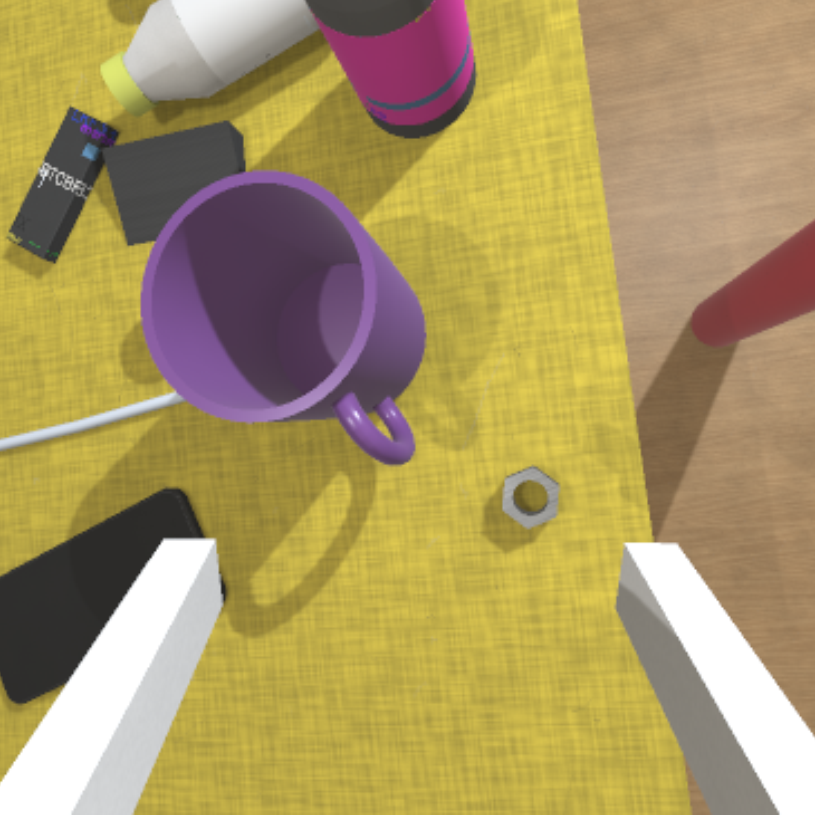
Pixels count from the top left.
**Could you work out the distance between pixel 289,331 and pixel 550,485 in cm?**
15.9

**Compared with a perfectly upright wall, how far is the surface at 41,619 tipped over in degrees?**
90

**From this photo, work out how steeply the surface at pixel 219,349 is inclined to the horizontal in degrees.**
89

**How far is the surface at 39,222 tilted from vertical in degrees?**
90

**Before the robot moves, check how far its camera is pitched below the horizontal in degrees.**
78

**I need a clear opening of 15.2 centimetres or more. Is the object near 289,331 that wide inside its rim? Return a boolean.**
False

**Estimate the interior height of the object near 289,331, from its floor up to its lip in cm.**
10.8

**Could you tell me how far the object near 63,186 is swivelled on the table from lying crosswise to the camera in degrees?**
61

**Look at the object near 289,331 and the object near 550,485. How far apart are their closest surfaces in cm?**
4.9

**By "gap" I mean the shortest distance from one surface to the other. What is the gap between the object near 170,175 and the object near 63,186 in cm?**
0.9

